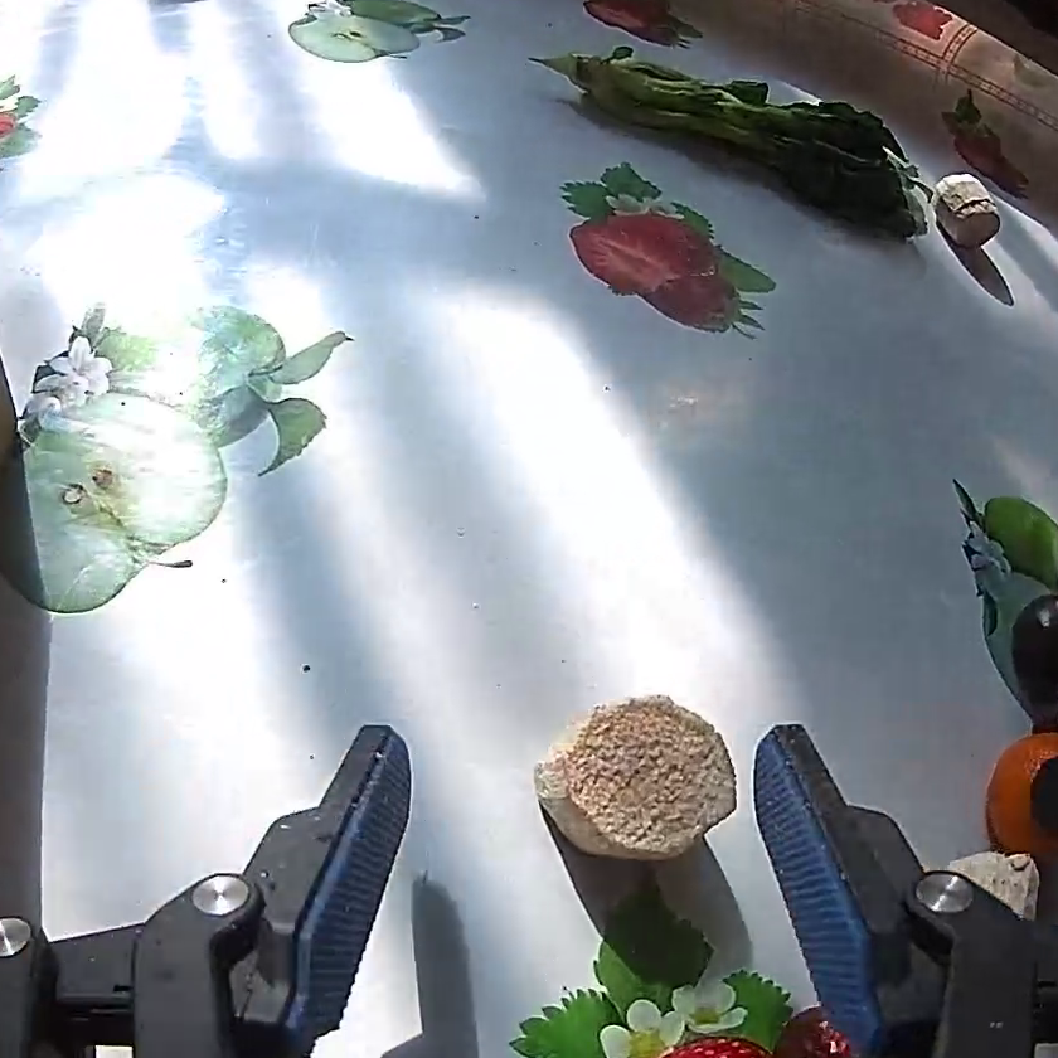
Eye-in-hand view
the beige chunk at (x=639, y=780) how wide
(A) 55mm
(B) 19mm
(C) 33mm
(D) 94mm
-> C
